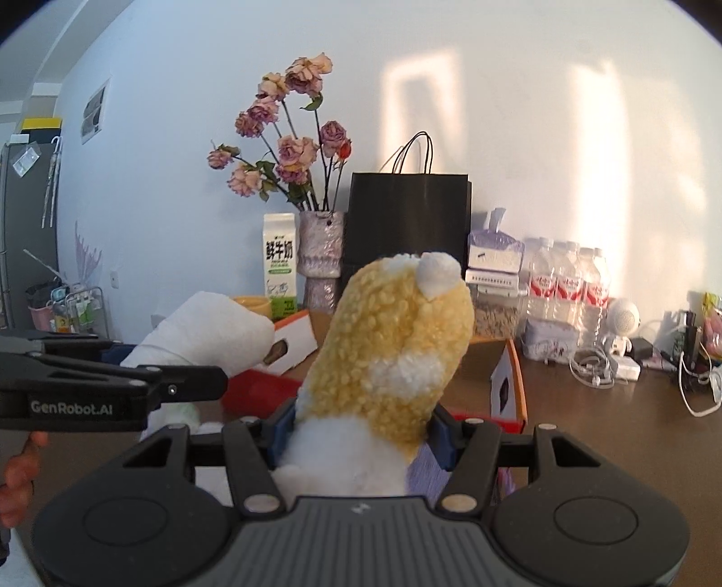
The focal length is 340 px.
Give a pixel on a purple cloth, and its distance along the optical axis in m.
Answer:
(422, 474), 0.227 m

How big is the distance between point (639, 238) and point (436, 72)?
59.6 centimetres

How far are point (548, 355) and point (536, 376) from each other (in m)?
0.09

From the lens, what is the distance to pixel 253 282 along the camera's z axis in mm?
971

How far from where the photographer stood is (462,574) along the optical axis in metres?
0.04

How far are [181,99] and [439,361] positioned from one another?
1.38 m

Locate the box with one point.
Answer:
(507,384)

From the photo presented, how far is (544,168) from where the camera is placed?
1.918ft

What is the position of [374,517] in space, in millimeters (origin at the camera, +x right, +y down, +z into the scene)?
(2, 33, 52)

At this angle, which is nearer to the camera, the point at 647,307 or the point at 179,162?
the point at 647,307

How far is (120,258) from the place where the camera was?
4.216ft

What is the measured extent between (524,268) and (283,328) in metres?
0.50

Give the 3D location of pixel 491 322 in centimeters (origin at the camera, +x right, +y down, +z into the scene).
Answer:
(24.5, -0.8, 60.7)

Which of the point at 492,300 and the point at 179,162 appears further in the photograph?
the point at 179,162

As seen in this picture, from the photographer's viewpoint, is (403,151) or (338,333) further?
(403,151)

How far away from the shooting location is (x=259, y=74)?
2.559 ft

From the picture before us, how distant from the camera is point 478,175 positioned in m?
0.65

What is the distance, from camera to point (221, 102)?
856 millimetres

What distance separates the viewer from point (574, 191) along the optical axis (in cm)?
57.1
